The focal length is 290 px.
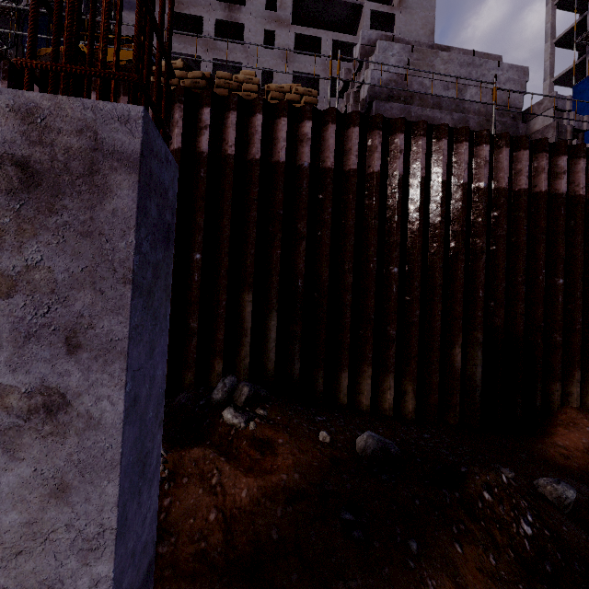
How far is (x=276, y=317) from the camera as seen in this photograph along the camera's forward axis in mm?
5812

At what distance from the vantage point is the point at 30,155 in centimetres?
125

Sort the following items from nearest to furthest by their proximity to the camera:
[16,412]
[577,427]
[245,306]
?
[16,412] → [245,306] → [577,427]

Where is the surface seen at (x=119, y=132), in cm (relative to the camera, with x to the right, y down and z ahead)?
(-77, -71, 130)

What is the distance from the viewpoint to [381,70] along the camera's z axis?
6.52 meters

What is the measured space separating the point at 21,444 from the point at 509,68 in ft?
36.2

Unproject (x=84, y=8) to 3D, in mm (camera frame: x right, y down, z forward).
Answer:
(-19871, -27002, 27828)

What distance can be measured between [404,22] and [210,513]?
148 ft

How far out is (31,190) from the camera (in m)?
1.25

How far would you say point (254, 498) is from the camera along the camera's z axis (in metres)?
3.02

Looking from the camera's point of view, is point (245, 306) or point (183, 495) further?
point (245, 306)

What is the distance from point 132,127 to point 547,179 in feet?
28.3

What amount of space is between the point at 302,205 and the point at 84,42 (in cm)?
530

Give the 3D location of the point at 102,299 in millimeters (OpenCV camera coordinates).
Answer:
(-832, 22, 1277)

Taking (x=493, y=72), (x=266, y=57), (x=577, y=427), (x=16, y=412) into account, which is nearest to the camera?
(x=16, y=412)

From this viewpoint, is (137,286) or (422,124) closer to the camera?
(137,286)

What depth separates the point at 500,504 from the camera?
3369 mm

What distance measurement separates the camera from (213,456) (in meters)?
3.46

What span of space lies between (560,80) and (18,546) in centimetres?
4573

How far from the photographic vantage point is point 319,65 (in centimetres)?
3073

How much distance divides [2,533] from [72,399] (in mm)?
591

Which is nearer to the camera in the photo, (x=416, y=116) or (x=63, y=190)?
(x=63, y=190)

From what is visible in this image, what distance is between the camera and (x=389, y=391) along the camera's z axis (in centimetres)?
610
